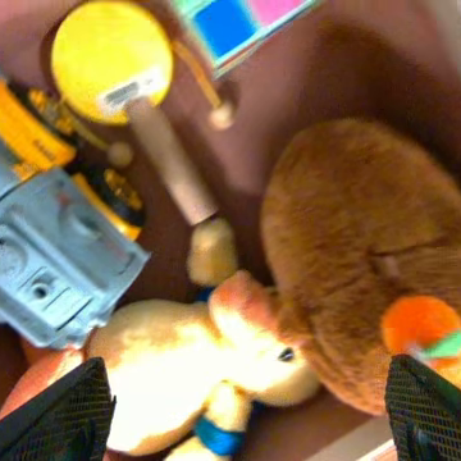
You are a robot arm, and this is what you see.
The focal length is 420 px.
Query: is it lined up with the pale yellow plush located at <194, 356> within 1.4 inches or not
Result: No
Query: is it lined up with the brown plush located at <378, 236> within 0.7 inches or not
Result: No
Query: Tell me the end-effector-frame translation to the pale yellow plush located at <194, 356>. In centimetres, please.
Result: Go 2 centimetres left, 5 centimetres down and 6 centimetres forward.
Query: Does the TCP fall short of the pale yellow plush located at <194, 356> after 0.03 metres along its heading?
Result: Yes
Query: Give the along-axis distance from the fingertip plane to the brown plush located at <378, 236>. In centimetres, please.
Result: I'd say 4 centimetres.
